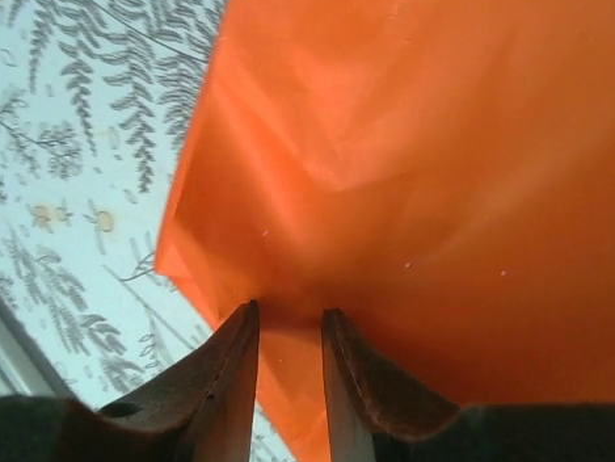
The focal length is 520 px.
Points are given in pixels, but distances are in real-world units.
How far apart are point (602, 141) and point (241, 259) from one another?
0.315ft

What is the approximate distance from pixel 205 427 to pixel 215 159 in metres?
0.10

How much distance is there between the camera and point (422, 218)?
0.12 meters

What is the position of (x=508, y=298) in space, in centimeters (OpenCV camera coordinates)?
(4.6, 1.5, 11.8)

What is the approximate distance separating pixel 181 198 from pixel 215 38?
5.0cm

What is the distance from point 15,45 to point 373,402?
21.1 cm

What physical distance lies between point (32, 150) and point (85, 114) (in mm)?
40

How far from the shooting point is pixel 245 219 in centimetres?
15.0

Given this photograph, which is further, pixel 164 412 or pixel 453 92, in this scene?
pixel 453 92

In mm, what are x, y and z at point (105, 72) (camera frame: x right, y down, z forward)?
(-73, -57, 186)

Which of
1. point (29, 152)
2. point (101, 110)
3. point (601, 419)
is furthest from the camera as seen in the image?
point (29, 152)

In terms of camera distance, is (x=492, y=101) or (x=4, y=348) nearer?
(x=492, y=101)

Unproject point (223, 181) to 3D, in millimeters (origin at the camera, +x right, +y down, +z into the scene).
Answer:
(-25, -14, 152)

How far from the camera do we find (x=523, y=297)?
11.6 cm

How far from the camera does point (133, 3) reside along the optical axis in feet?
0.57

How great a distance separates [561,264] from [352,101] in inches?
2.42

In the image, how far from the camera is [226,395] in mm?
84

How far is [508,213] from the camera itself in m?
0.11

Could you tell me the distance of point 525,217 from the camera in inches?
4.44

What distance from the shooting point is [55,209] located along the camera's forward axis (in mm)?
216

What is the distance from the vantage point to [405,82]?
4.79 inches

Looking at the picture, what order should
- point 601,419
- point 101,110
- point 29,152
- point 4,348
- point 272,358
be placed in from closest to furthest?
point 601,419, point 272,358, point 101,110, point 29,152, point 4,348

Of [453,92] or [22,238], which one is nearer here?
[453,92]
